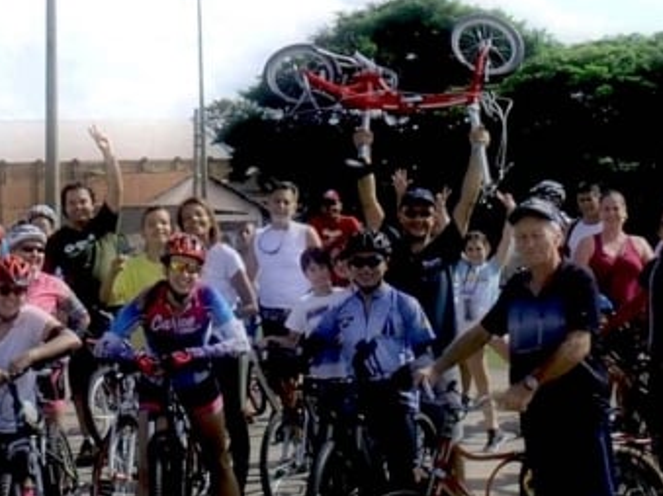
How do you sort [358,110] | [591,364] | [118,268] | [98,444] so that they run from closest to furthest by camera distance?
[591,364] → [98,444] → [118,268] → [358,110]

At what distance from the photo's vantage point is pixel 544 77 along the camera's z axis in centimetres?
4117

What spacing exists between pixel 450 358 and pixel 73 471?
6.63 feet

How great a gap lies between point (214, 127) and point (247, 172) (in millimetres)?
2885

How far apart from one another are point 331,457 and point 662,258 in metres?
1.88

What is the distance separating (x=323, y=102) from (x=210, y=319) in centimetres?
1111

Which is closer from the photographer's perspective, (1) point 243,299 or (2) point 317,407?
(2) point 317,407

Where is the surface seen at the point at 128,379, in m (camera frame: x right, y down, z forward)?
(-1.18, 0.77, 7.99)

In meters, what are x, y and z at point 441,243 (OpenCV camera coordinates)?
(0.59, -0.03, 7.79)

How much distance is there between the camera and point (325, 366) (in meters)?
6.84

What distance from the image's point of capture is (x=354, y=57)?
53.2 feet

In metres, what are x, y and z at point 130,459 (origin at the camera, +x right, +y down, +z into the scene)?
(-1.09, 1.15, 7.44)

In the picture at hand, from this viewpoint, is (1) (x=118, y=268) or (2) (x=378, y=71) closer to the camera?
(1) (x=118, y=268)

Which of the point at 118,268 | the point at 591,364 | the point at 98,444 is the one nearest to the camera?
the point at 591,364

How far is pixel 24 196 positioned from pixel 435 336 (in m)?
56.4

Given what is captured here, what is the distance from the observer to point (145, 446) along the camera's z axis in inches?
251

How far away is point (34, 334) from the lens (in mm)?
6515

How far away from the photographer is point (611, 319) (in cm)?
779

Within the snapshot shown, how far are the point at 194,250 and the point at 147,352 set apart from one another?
1.81 feet

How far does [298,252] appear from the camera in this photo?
33.5ft

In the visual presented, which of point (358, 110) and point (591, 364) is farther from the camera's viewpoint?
point (358, 110)

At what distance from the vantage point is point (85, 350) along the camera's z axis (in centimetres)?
842

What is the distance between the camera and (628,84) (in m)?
39.8
